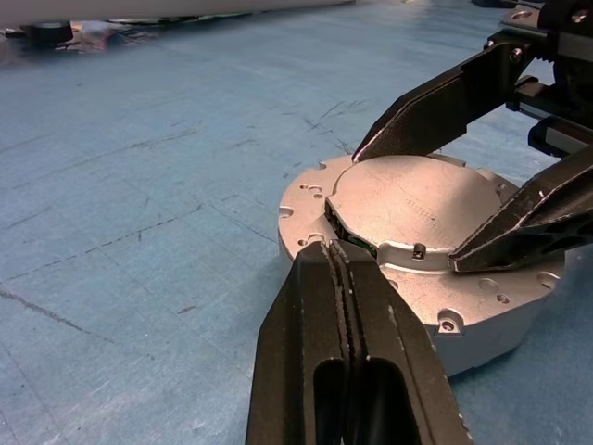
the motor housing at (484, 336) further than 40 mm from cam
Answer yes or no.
yes
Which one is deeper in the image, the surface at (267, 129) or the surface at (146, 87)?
surface at (146, 87)
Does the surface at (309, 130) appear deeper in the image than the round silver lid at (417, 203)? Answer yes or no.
yes
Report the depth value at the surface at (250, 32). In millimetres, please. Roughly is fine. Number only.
510
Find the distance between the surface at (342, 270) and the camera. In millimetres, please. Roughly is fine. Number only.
85
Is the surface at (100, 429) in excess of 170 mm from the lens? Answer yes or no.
no
